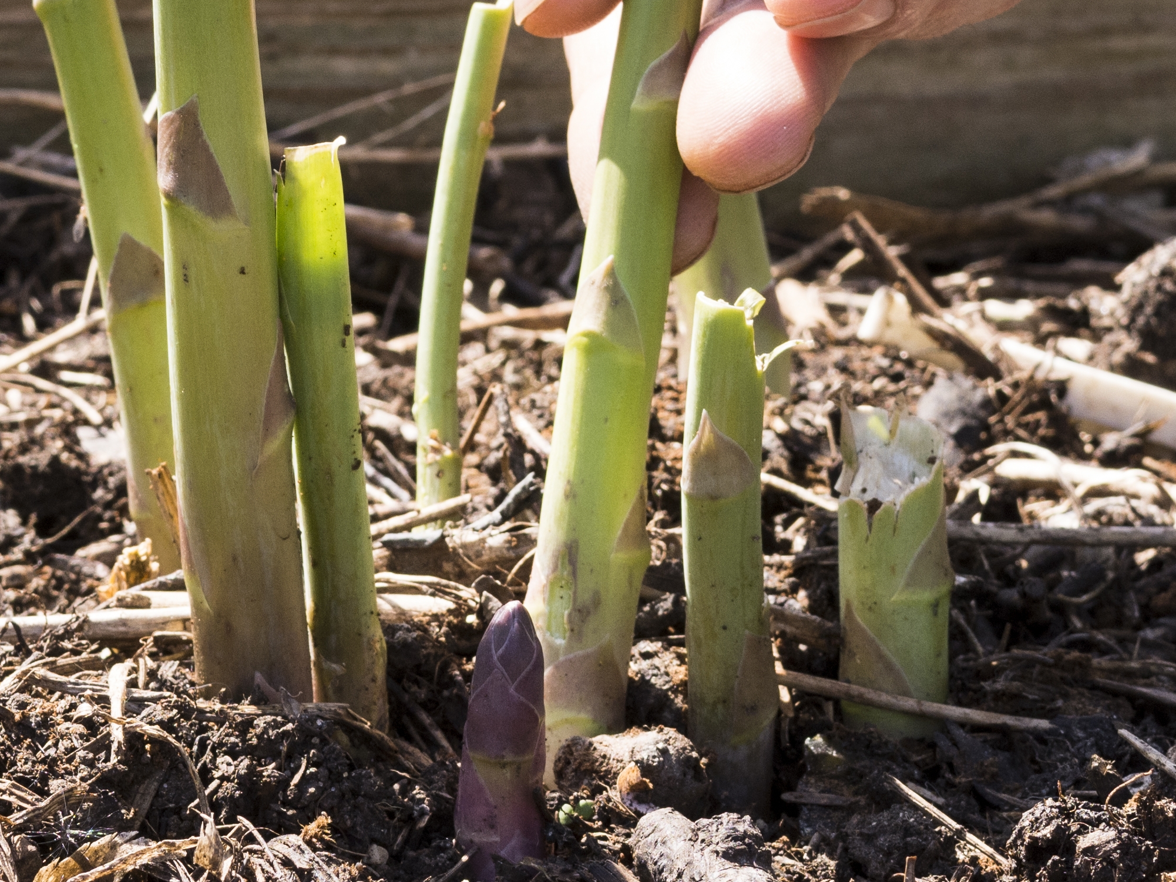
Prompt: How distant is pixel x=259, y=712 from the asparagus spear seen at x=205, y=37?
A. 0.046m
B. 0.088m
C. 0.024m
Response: B

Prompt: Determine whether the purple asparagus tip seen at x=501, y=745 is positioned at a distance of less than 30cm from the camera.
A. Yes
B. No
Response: B

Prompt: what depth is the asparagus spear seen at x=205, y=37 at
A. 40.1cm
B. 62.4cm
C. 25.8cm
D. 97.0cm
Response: A

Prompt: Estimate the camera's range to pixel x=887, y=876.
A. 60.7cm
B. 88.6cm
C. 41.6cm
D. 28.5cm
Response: C

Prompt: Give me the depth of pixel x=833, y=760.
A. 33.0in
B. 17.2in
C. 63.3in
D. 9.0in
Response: B

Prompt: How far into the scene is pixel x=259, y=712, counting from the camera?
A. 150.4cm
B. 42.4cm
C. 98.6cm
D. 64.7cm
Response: B

